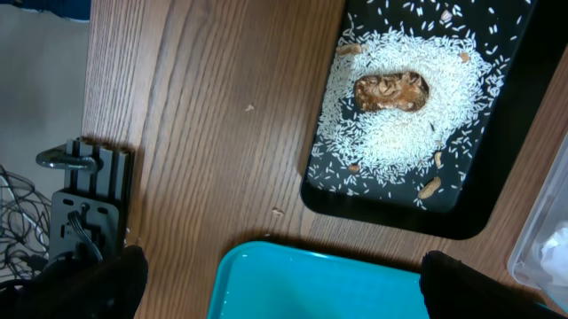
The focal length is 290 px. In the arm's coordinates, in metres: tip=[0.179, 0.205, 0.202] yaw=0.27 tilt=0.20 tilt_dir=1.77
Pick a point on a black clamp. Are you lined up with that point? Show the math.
Black clamp: pixel (84, 204)
Going straight down, the gripper lands at: (281, 140)
Error right in the image: about -0.201 m
Error up in the image: about -0.064 m
Image right, in the arm's axes = (cos(yaw), sin(yaw)) = (cos(0.27), sin(0.27)) = (0.964, 0.267)
Image up, in the arm's axes = (-sin(yaw), cos(yaw)) = (-0.267, 0.964)
Move = error right * image right + error up * image up = -0.201 * (0.964, 0.267) + (-0.064) * (-0.267, 0.964) = (-0.177, -0.115) m
Target = tip + move = (0.179, 0.205) + (-0.177, -0.115) = (0.002, 0.090) m
Length of the move = sqrt((-0.177)^2 + (-0.115)^2) = 0.211 m
Lined up (within 0.02 m)? 0.211 >= 0.02, so no
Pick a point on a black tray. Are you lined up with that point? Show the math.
Black tray: pixel (497, 168)
Going straight down, the gripper lands at: (281, 140)
Error right in the image: about 0.215 m
Error up in the image: about -0.021 m
Image right, in the arm's axes = (cos(yaw), sin(yaw)) = (cos(0.27), sin(0.27)) = (0.964, 0.267)
Image up, in the arm's axes = (-sin(yaw), cos(yaw)) = (-0.267, 0.964)
Move = error right * image right + error up * image up = 0.215 * (0.964, 0.267) + (-0.021) * (-0.267, 0.964) = (0.213, 0.037) m
Target = tip + move = (0.179, 0.205) + (0.213, 0.037) = (0.392, 0.242) m
Length of the move = sqrt(0.213^2 + 0.037^2) = 0.216 m
Lined up (within 0.02 m)? 0.216 >= 0.02, so no
